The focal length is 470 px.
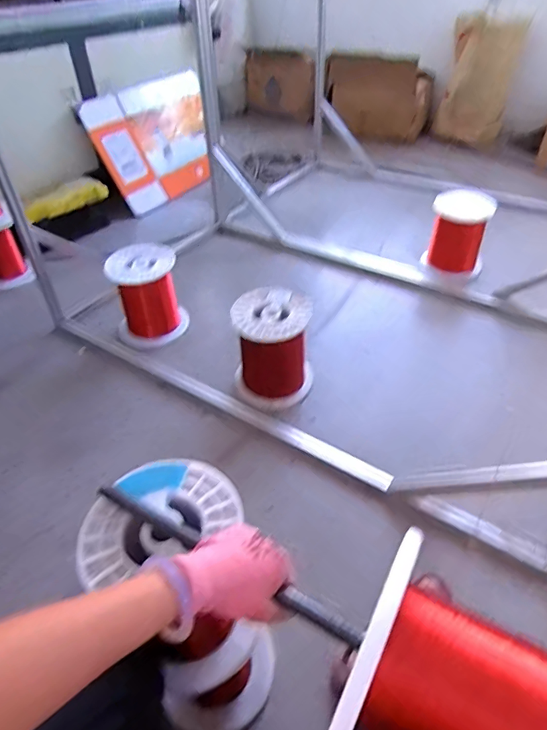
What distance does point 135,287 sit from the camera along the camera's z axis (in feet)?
4.348

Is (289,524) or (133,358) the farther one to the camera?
(133,358)

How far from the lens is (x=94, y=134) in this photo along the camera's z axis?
1839 millimetres

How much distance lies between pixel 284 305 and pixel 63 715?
0.879 metres

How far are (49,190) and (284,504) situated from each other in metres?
1.560

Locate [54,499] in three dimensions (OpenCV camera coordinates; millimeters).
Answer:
(-481, 293, 1046)

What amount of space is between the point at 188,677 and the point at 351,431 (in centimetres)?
71.8

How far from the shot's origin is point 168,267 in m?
1.314

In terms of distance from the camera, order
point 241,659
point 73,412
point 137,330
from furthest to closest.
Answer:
point 137,330 → point 73,412 → point 241,659

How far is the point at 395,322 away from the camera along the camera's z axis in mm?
1589

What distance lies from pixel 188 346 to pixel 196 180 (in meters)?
1.121

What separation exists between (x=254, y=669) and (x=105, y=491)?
0.455m

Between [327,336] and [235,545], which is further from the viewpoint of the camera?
[327,336]

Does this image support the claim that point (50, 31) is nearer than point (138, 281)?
No

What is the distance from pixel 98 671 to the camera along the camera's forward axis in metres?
0.349

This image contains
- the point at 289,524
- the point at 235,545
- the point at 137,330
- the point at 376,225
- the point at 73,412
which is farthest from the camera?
the point at 376,225

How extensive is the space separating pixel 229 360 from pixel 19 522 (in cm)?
73.3

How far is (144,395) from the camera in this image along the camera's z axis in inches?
49.84

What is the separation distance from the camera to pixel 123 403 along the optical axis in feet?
4.122

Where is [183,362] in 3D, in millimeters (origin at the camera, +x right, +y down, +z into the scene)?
(-286, -8, 1502)

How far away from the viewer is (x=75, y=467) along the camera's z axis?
43.86 inches

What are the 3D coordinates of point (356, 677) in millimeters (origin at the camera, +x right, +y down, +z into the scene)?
(58, 217, 339)

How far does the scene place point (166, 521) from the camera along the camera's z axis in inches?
20.27
